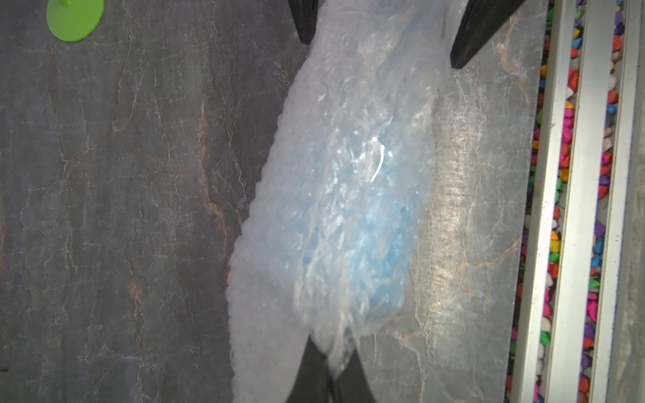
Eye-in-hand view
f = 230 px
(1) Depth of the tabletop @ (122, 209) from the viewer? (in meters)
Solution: 0.232 meters.
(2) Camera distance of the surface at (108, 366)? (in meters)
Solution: 0.224 meters.
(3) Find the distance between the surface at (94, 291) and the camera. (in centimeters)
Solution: 23.1 centimeters.
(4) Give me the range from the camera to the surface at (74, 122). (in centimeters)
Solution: 24.5 centimeters.
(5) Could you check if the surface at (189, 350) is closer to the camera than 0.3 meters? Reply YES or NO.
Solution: YES.
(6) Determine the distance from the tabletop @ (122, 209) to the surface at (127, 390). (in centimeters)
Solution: 16.6 centimeters.
